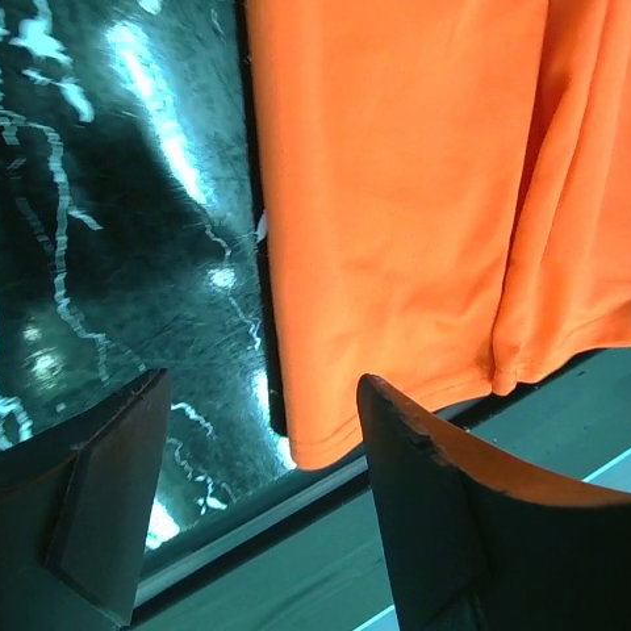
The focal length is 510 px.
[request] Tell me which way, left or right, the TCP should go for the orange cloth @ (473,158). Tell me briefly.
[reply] Hmm, right.
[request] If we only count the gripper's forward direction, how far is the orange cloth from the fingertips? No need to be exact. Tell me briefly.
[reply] 9 cm.
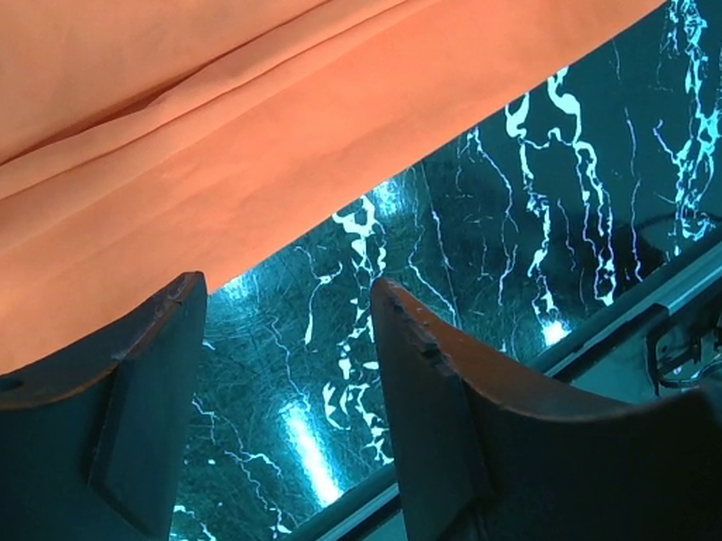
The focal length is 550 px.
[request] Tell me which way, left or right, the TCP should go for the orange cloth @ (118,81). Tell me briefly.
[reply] Hmm, left.
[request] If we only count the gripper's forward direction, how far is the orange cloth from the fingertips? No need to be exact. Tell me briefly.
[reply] 11 cm.
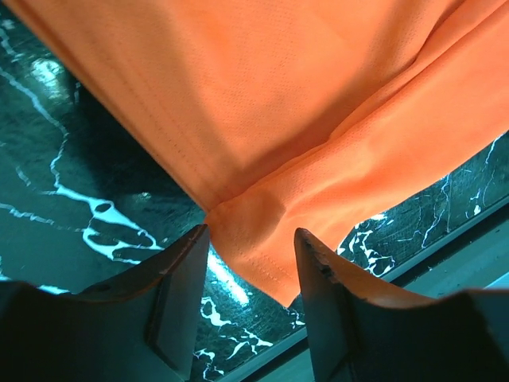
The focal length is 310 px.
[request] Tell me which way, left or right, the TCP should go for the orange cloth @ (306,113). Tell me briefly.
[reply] Hmm, right.
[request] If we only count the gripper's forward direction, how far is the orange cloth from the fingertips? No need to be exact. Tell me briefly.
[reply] 4 cm.
